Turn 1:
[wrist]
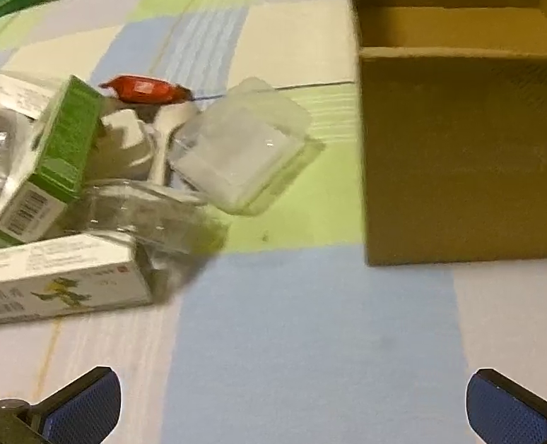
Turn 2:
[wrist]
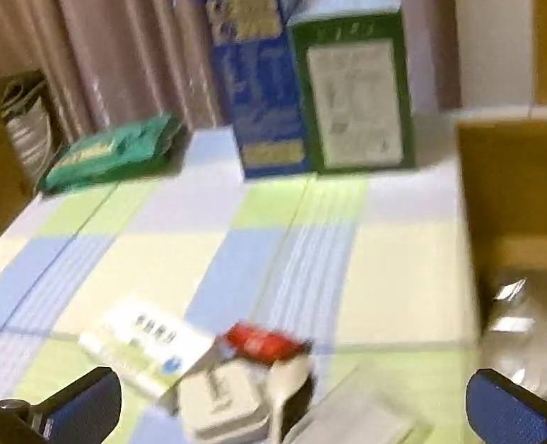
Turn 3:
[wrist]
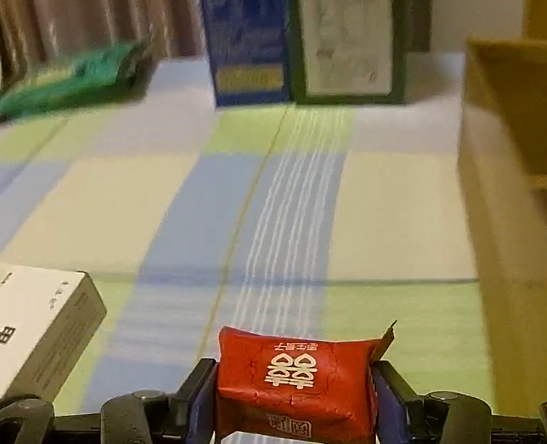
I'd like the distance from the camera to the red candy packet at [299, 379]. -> 12.8 centimetres.
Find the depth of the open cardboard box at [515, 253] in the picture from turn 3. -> 23.7 centimetres.
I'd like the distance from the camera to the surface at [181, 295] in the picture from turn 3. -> 37.3 centimetres.
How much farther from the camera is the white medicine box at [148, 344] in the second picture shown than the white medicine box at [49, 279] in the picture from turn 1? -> 16.5 centimetres.
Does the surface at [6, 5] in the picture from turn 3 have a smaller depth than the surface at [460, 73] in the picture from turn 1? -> No.
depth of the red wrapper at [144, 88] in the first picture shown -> 39.7 centimetres.
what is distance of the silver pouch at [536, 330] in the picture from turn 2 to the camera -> 31.2 centimetres.
